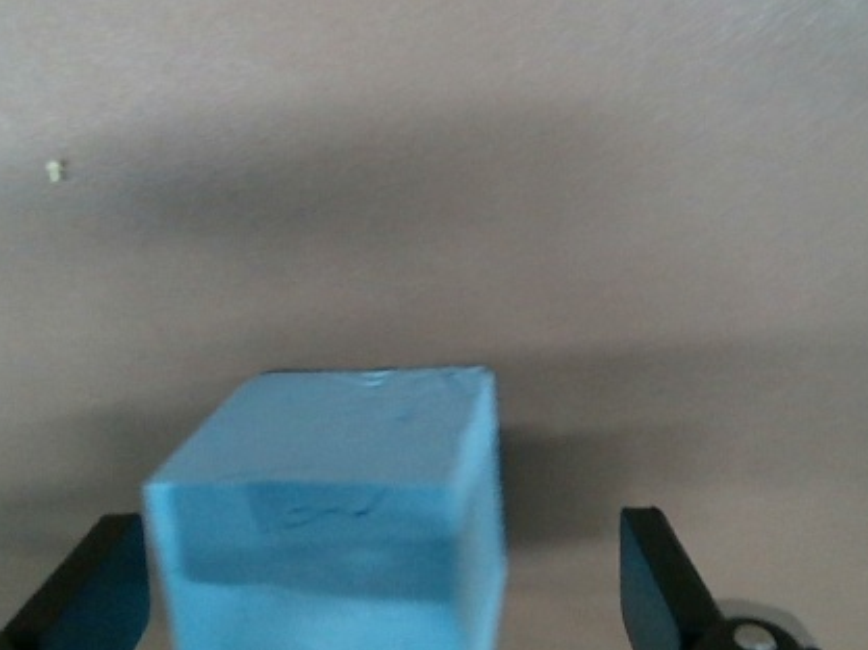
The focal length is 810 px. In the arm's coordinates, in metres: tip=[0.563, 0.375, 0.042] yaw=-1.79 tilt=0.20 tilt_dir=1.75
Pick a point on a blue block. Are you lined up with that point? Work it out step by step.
Blue block: at (325, 555)
Spot straight below the gripper: (385, 528)
Offset right in the image ≈ -0.004 m
Offset up in the image ≈ 0.010 m (as if seen from straight overhead; perspective puts the point's pixel below the landing spot)
Image right, in the arm's axes = (cos(yaw), sin(yaw)) = (cos(-1.79), sin(-1.79)) = (-0.217, -0.976)
Image up, in the arm's axes = (-sin(yaw), cos(yaw)) = (0.976, -0.217)
Move = offset right × image right + offset up × image up = -0.004 × (-0.217, -0.976) + 0.010 × (0.976, -0.217) = (0.011, 0.002) m
Target = tip + move = (0.563, 0.375) + (0.011, 0.002) = (0.574, 0.377) m
Distance to move = √(0.011² + 0.002²) = 0.011 m
Lined up (within 0.02 m)? 0.011 < 0.02, so yes
